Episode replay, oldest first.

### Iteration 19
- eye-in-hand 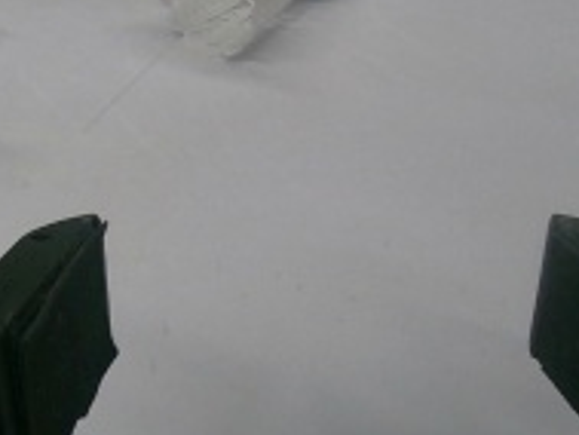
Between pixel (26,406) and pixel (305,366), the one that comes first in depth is pixel (26,406).
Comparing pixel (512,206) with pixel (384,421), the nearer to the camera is pixel (384,421).
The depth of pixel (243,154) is 0.211m.
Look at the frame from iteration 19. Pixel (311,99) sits 0.228m from the camera.
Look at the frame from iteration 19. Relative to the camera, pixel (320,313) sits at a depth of 0.163m.

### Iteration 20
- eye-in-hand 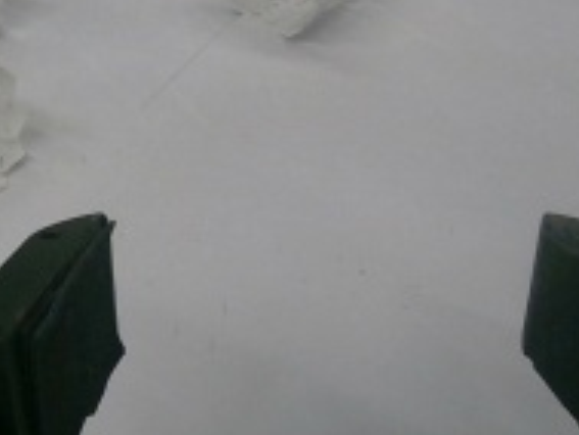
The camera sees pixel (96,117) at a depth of 0.227m.
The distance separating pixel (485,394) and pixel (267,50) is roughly 0.151m.
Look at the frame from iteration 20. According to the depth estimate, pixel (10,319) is 0.069m from the camera.
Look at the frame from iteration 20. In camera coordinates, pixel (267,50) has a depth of 0.245m.
